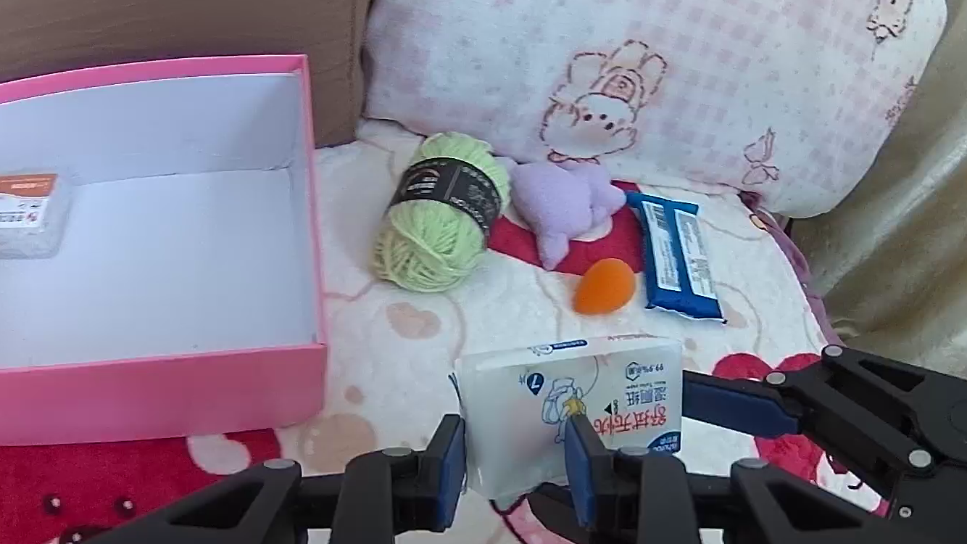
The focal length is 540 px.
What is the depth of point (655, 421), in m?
0.173
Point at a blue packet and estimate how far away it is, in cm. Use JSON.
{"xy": [678, 277], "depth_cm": 45.1}
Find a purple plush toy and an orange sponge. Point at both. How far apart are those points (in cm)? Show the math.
Purple plush toy: pixel (561, 202), depth ≈ 43.0 cm
Orange sponge: pixel (605, 287), depth ≈ 40.6 cm
Difference across the image ≈ 7.6 cm
Depth difference = 43.0 − 40.6 = 2.4 cm
Distance = √(difference across the image² + depth difference²) = √(7.6² + 2.4²) = 8.0 cm
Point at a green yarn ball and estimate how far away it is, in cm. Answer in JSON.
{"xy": [428, 247], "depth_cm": 33.5}
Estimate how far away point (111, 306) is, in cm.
28.4
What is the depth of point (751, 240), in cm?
54.5
